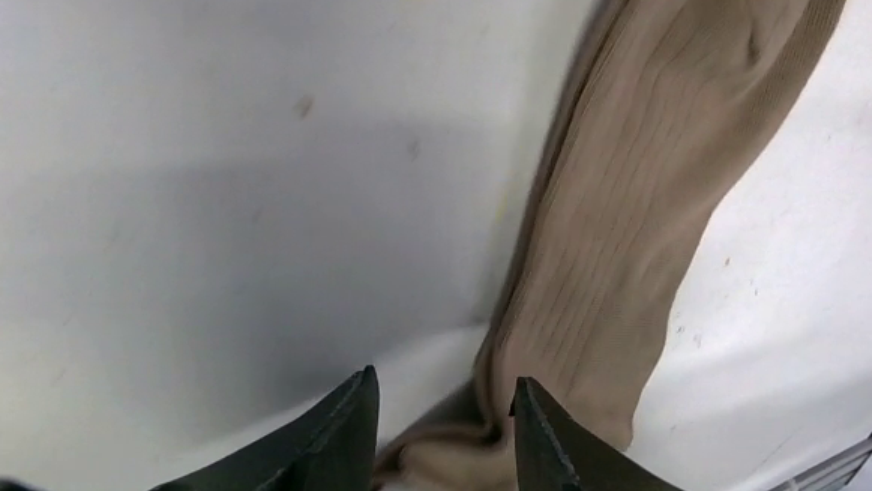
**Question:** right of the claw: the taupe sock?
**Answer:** Yes.

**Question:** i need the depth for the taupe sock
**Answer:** 14.6 centimetres.

